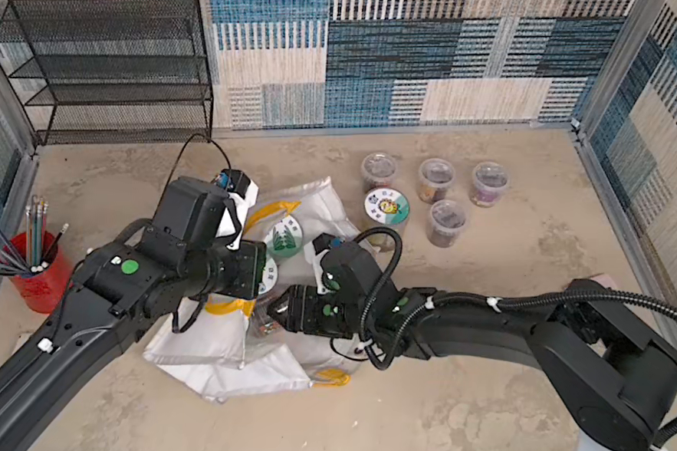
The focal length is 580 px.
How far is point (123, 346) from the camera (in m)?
0.502
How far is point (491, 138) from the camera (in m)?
1.221
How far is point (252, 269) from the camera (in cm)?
66.3
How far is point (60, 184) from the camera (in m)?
1.152
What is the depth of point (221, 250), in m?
0.660
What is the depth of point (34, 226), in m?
0.925
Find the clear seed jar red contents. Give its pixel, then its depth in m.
(436, 172), 1.086 m
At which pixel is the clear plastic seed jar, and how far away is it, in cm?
(381, 166), 110.1 cm
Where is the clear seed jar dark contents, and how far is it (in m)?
(489, 179), 1.076 m
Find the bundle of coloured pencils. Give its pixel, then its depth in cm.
(36, 209), 90.9 cm
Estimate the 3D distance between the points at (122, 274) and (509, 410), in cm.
63.8
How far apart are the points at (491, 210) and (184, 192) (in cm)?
72.5
